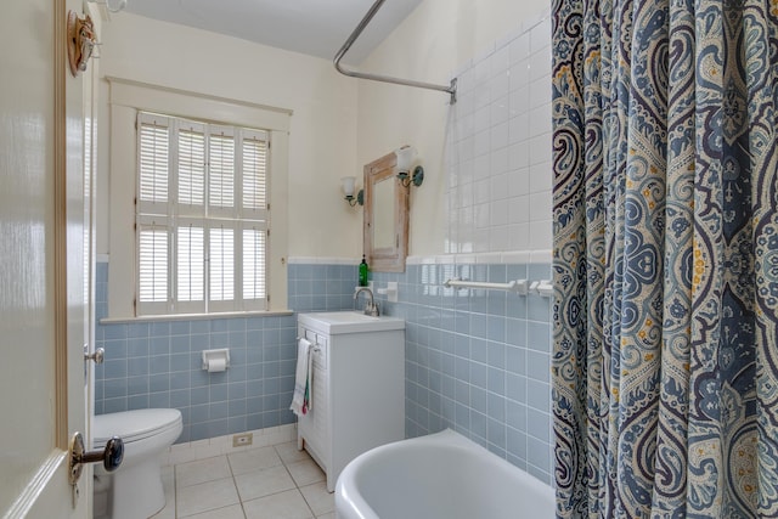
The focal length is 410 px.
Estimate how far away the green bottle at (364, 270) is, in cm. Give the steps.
Opposite edges: (363, 254), (363, 287)
Physical size: about 24.1 cm
Apparent size = 287 - 254 = 33 px
Depth = focal length * physical size / apparent size = 410 * 24.1 / 33 = 299.4 cm
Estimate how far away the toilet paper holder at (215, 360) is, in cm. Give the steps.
Opposite edges: (201, 360), (229, 360)
Physical size: about 18.7 cm
Apparent size = 229 - 201 = 28 px
Depth = focal length * physical size / apparent size = 410 * 18.7 / 28 = 273.8 cm
